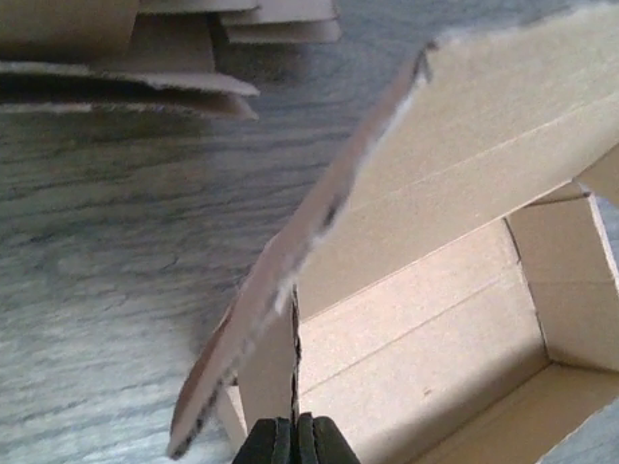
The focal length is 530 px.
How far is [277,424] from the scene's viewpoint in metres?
0.09

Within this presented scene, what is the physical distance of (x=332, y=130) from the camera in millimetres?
268

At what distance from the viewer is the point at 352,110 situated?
276mm

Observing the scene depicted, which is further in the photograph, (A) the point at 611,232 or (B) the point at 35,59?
(A) the point at 611,232

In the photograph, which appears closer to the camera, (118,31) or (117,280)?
(118,31)

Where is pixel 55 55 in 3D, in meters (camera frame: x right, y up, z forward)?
(-0.094, 0.065, 0.193)

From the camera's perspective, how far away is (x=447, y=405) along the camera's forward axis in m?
0.25

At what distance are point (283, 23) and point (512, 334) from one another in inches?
7.51

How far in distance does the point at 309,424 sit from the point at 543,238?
212 millimetres

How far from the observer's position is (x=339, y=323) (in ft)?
0.76

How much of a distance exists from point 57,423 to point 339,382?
0.12 meters

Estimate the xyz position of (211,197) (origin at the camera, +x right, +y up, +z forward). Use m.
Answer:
(-0.044, 0.015, 0.236)

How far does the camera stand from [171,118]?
236 mm

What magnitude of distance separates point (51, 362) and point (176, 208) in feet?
0.26

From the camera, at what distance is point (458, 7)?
1.055ft

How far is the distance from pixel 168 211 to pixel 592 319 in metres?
0.20

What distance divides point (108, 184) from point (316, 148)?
0.10 meters

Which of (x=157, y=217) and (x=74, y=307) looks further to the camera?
(x=157, y=217)

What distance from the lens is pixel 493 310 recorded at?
10.62 inches

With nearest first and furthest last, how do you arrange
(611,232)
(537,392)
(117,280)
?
(117,280), (537,392), (611,232)

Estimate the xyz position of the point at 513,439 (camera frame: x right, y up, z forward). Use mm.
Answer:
(93, -94, 237)

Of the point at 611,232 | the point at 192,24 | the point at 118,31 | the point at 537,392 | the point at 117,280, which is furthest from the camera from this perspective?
the point at 611,232

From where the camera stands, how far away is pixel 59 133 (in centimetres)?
21.5
